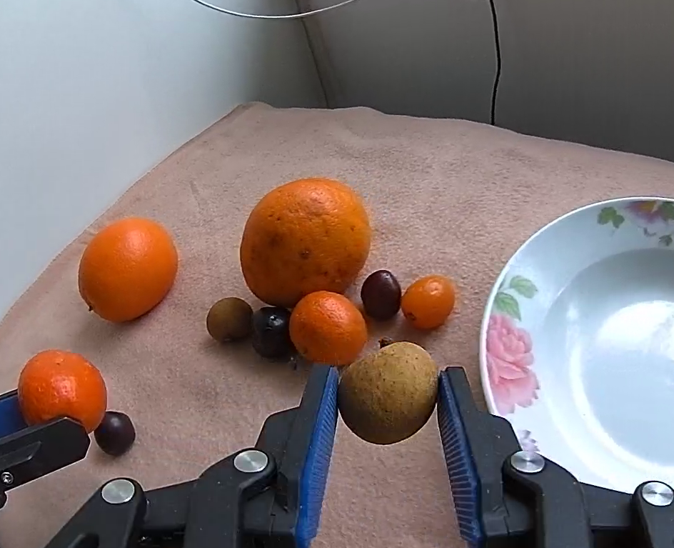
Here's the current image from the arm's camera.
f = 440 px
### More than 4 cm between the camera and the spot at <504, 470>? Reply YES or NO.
YES.

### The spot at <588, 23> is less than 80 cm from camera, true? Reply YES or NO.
YES.

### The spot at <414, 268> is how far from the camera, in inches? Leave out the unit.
9.6

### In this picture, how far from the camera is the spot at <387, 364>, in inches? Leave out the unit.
4.5

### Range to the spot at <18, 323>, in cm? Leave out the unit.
32.2

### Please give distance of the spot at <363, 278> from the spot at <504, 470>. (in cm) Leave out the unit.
18.1

